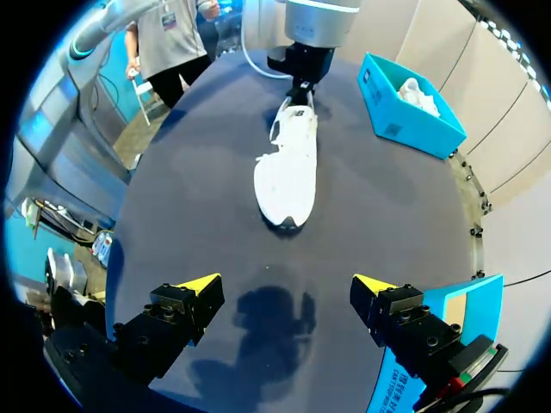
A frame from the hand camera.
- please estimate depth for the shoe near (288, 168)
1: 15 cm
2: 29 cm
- 2
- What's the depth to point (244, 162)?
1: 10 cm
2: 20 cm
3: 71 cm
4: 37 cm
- 4
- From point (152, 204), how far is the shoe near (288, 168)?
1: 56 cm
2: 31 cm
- 2
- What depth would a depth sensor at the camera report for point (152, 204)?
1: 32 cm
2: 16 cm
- 1
